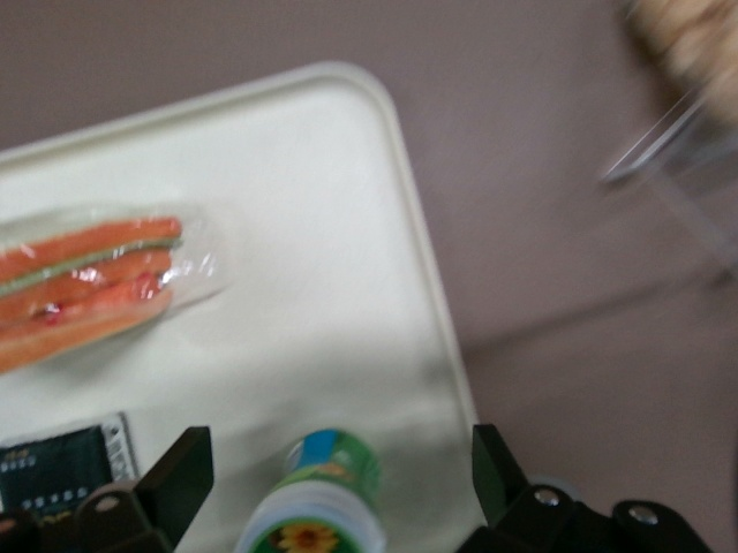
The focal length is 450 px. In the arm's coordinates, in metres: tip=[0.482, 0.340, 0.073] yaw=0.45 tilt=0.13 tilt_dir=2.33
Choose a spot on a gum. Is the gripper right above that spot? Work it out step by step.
Gum: pixel (325, 490)
Spot straight below the gripper: (363, 376)
Error right in the picture: about -0.009 m
Error up in the picture: about -0.026 m
Picture right, in the arm's axes = (cos(yaw), sin(yaw)) = (cos(0.45), sin(0.45)) = (0.900, 0.435)
Picture up, in the arm's axes = (-sin(yaw), cos(yaw)) = (-0.435, 0.900)
Move = error right * picture right + error up * picture up = -0.009 * (0.900, 0.435) + (-0.026) * (-0.435, 0.900) = (0.003, -0.027) m
New position = tip + move = (0.482, 0.340) + (0.003, -0.027) = (0.485, 0.313) m
Length of the move = sqrt(0.003^2 + (-0.027)^2) = 0.027 m
Lined up (within 0.02 m)? 0.027 >= 0.02, so no
